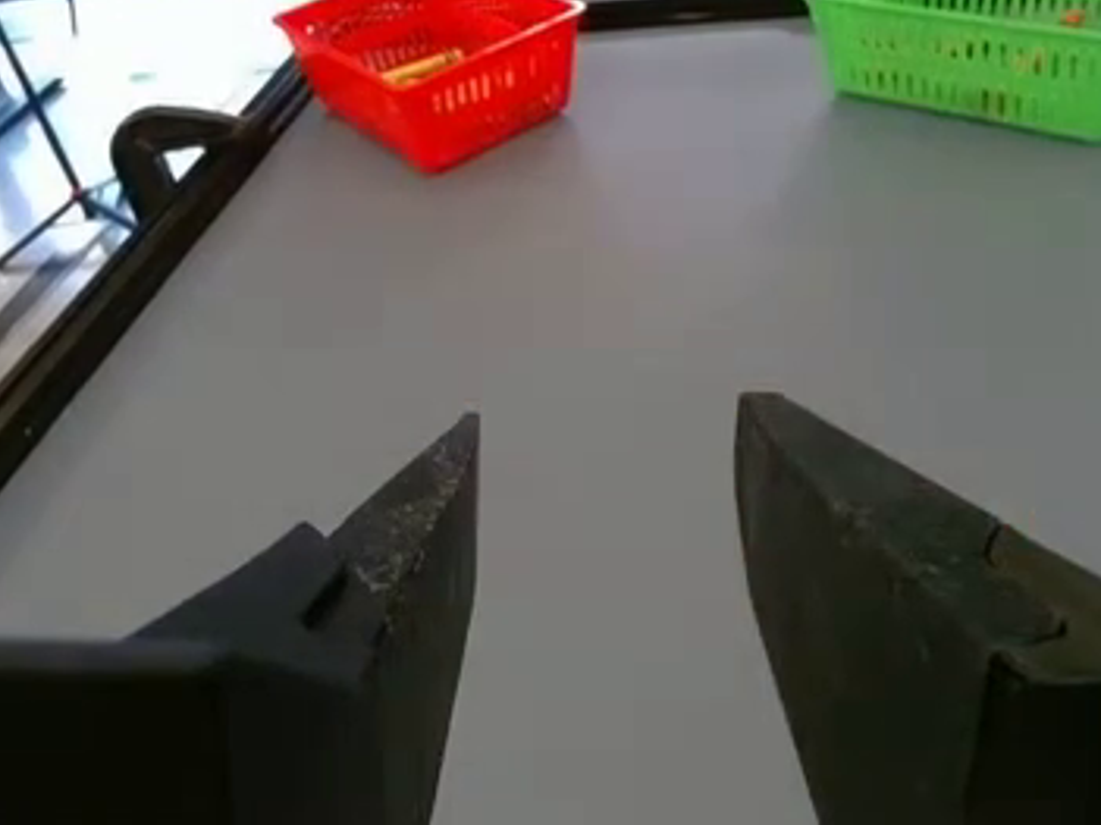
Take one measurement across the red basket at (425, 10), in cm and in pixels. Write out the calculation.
Actual size: about 14.4 cm
Opposite edges: (329, 106), (572, 4)
Size in the image = sqrt((572 - 329)^2 + (106 - 4)^2) = 264 px
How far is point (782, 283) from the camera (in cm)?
39.3
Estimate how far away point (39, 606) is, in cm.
32.6
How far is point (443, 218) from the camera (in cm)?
47.7
